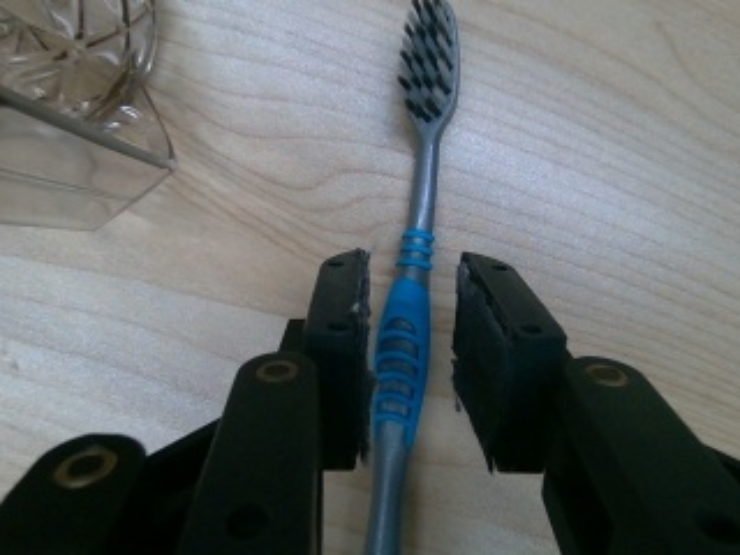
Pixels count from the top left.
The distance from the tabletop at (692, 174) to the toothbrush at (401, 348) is 0.096 meters.
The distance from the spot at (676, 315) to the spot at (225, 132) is 0.126 meters.
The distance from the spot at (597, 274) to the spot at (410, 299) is 0.061 meters.
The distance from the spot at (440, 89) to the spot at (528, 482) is 0.101 meters.
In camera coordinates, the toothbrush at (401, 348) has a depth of 0.096 meters.
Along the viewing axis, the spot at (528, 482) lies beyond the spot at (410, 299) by 0.031 meters.
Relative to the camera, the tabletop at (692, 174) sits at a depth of 0.132 meters.
